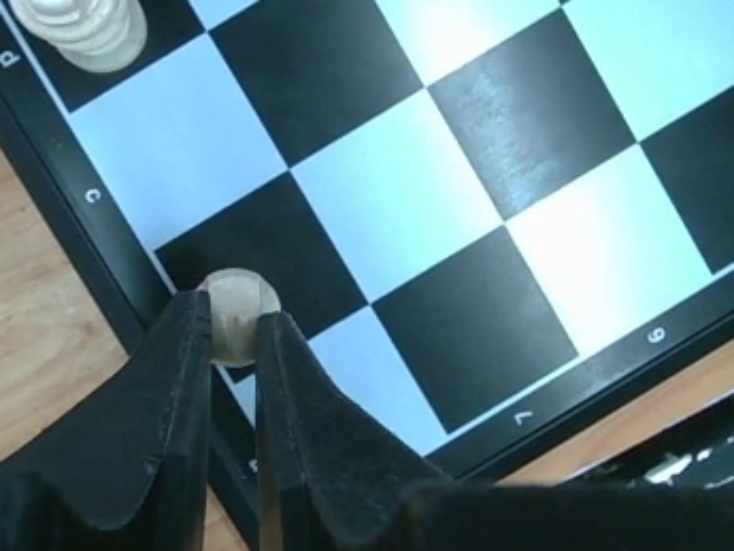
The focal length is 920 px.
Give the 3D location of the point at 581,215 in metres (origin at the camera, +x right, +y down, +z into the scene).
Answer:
(0.042, -0.012, 0.192)

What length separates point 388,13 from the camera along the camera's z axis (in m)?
0.181

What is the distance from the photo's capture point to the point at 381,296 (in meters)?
0.188

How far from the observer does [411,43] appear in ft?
0.598

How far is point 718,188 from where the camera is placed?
0.196 meters

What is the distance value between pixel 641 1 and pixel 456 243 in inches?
2.39

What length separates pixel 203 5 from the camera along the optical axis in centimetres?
17.4

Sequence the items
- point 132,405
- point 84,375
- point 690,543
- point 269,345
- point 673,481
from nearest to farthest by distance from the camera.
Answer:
point 690,543 → point 132,405 → point 269,345 → point 84,375 → point 673,481

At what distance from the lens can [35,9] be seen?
12.2 cm

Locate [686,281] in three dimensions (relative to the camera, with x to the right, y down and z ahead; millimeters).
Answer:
(64, 1, 198)

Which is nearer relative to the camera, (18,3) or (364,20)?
(18,3)

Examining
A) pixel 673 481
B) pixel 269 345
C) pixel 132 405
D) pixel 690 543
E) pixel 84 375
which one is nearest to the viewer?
pixel 690 543

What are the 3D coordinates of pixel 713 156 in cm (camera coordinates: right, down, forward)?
(6.9, -2.4, 19.5)

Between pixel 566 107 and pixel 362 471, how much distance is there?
12.4 cm

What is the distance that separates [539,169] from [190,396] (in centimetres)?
10.9

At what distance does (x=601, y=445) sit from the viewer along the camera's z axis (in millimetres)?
218

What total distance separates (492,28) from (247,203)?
2.35 inches

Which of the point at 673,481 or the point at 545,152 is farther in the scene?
the point at 673,481

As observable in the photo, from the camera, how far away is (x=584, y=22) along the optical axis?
18.7 centimetres

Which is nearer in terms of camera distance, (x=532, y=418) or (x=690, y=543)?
(x=690, y=543)

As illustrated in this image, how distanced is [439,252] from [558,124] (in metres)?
0.035

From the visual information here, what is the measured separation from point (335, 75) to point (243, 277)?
4.6 cm

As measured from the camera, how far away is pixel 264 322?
0.444 ft
